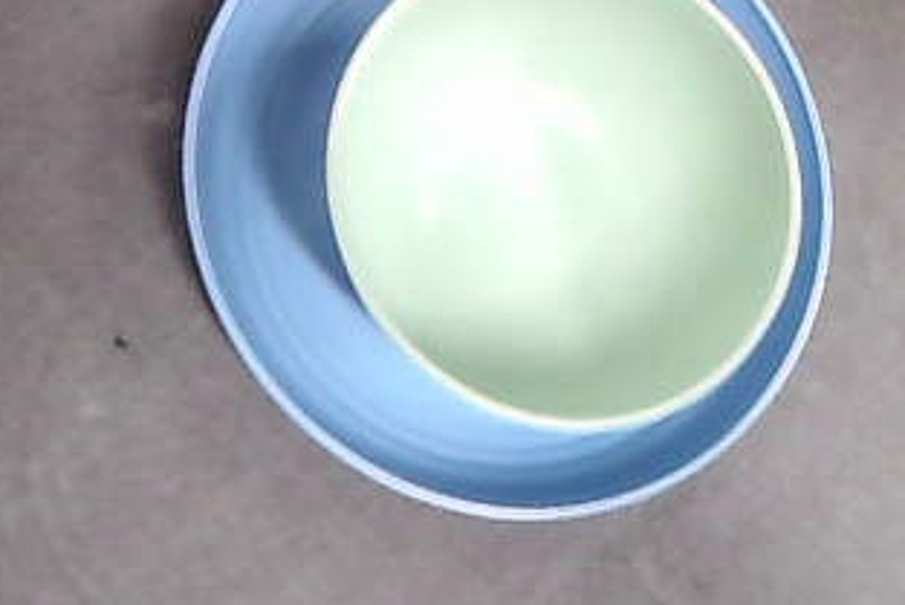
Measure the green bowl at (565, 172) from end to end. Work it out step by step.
Actual span ~ 13.7 cm
Opposite edges: (388, 7), (742, 361)
Span in the image = sqrt((742 - 388)**2 + (361 - 7)**2) = 501 px
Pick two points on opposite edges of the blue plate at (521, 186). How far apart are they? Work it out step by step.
Actual span ~ 20.2 cm
Opposite edges: (186, 186), (828, 186)
Span in the image = 828 - 186 = 642 px
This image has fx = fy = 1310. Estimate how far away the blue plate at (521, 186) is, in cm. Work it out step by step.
Depth = focal length * actual span / span in the image = 1310 * 20.2 / 642 = 41.2 cm
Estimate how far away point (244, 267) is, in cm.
37.8
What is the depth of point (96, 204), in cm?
38.1
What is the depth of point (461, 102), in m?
0.404
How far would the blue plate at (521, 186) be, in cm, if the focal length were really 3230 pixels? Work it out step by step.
Depth = focal length * actual span / span in the image = 3230 * 20.2 / 642 = 101.6 cm
